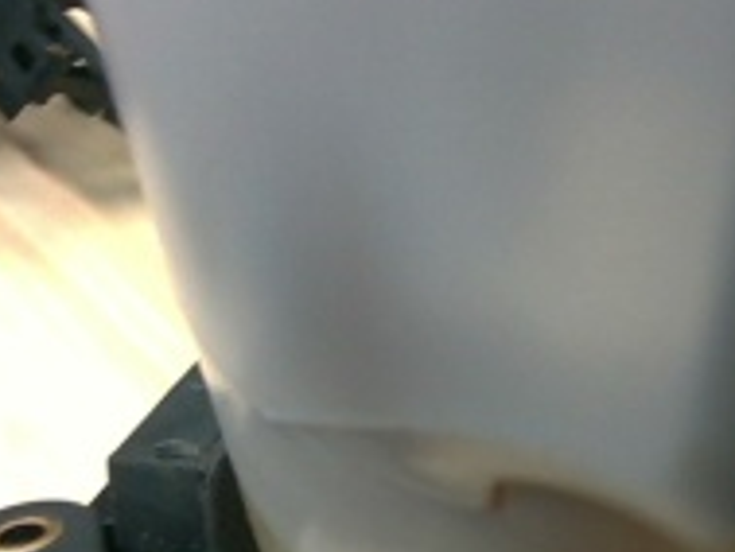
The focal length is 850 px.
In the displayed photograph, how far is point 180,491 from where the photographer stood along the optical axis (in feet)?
0.24

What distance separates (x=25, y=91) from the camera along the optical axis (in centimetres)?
30.2

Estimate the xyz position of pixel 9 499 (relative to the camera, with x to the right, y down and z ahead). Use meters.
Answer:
(-0.084, 0.054, 0.215)

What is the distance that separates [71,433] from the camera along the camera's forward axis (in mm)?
232

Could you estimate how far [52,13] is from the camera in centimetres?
30.9

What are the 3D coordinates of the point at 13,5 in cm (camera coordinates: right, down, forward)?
(-11.3, -8.8, 30.0)

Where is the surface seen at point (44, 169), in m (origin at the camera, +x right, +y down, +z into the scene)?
(-0.126, -0.042, 0.361)

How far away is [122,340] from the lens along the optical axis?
263 mm

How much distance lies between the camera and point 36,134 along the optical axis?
0.39 metres

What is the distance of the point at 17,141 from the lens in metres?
0.39

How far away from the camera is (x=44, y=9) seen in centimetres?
30.5

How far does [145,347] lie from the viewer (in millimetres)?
258
